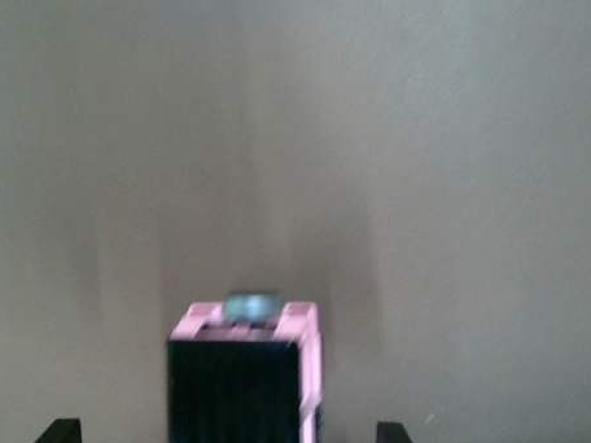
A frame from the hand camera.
does the spot at pixel (49, 346) exceed 0.1 m in distance from the camera Answer: yep
Camera distance of the spot at pixel (4, 433), in m? Answer: 0.205 m
Along the viewing direction, how far away is the spot at pixel (503, 213), in m? Answer: 0.198 m
does the camera sit more than 0.1 m from the spot at pixel (573, 100) Answer: yep
How far does the camera sit from the spot at pixel (487, 336), in m? Answer: 0.195 m
How far is it from the spot at pixel (487, 336) over to the spot at pixel (573, 100), in m? Answer: 0.096 m
Tell me the distance from the viewpoint to the spot at pixel (482, 47). Measure in m. Answer: 0.203 m
How much is the distance from the spot at pixel (268, 110) to the spot at pixel (4, 433), in m? Answer: 0.180 m
